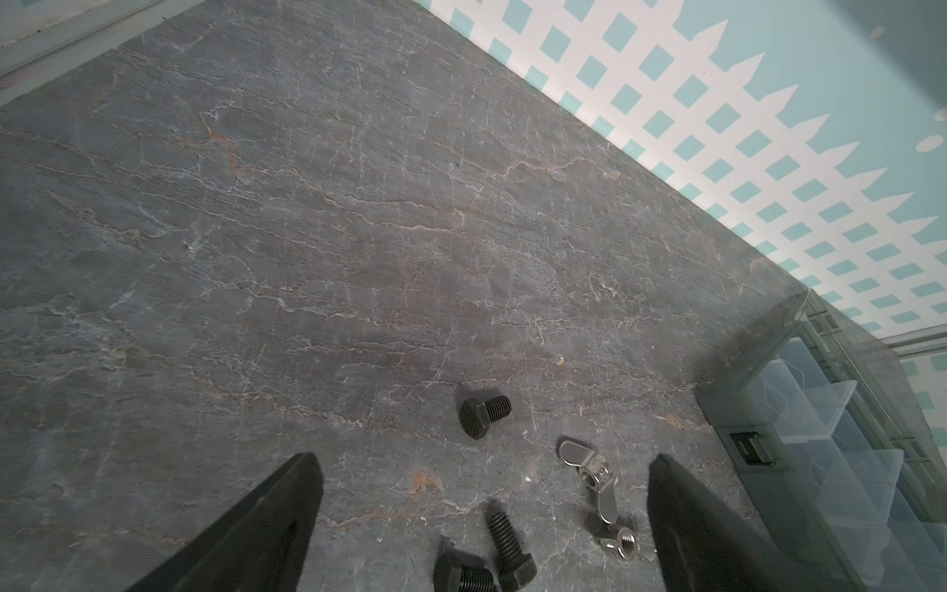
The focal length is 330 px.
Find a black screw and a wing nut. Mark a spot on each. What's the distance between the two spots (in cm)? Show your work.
Black screw: pixel (484, 416), depth ~ 21.3 cm
Wing nut: pixel (590, 474), depth ~ 23.6 cm
Gap in the image plane ~ 9.0 cm
Depth gap = 23.6 - 21.3 = 2.3 cm
Distance = sqrt(gap in the image plane**2 + depth gap**2) = sqrt(9.0**2 + 2.3**2) = 9.3 cm
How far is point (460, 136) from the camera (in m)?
0.34
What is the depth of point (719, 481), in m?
0.30
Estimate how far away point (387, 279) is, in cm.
24.5
